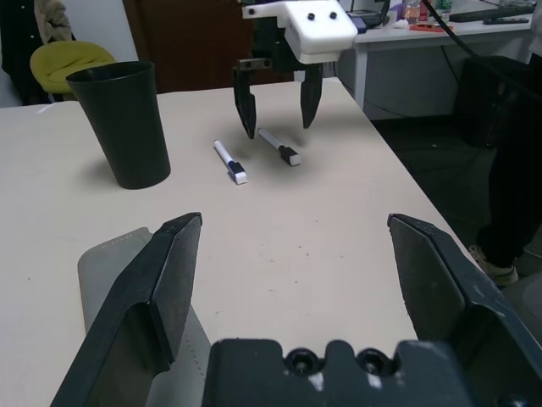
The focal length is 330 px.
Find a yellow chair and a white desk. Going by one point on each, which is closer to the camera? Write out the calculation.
Yellow chair: at (61, 63), depth ~ 145.4 cm
White desk: at (396, 35), depth ~ 130.9 cm
Depths: 130.9 < 145.4
Answer: white desk
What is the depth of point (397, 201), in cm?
30.3
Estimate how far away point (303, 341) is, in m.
0.195
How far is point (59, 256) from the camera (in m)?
0.277
